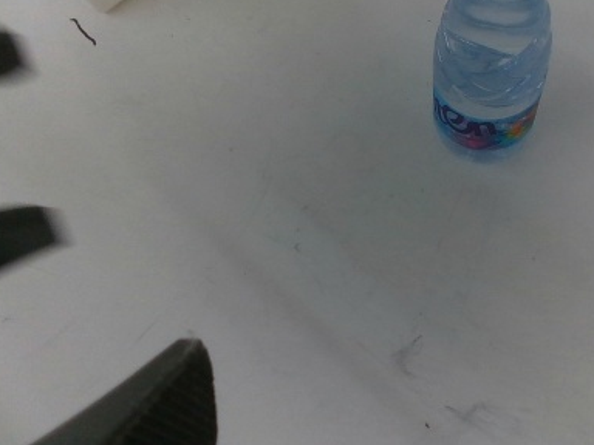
- Whether the bottle is to the gripper's right.
- Yes
- Estimate how far from the lens the bottle is. Don't use digits.
- Thirty-four centimetres
- Based on the hand-eye camera, up or down to aim at the bottle?
- Up
